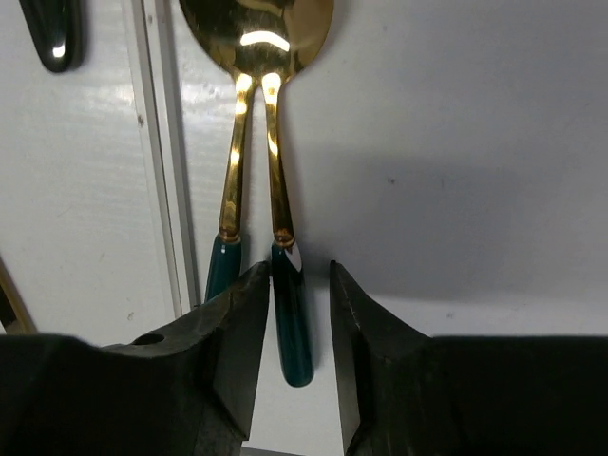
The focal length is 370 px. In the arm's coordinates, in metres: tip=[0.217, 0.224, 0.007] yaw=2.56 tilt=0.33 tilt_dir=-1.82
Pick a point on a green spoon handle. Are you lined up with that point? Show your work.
Green spoon handle: at (288, 277)
Going straight down, the gripper lands at: (298, 272)
Error right in the picture ≈ -0.003 m
Error up in the picture ≈ 0.001 m
Picture right, in the arm's axes = (cos(yaw), sin(yaw)) = (cos(2.56), sin(2.56)) = (-0.836, 0.549)
Picture up, in the arm's axes = (-sin(yaw), cos(yaw)) = (-0.549, -0.836)
Move = error right × picture right + error up × picture up = -0.003 × (-0.836, 0.549) + 0.001 × (-0.549, -0.836) = (0.002, -0.002) m
Target = tip + move = (0.217, 0.224) + (0.002, -0.002) = (0.219, 0.222) m
Length of the move = √(0.002² + (-0.002)²) = 0.003 m
Lined up (within 0.02 m)? 0.003 < 0.02, so yes
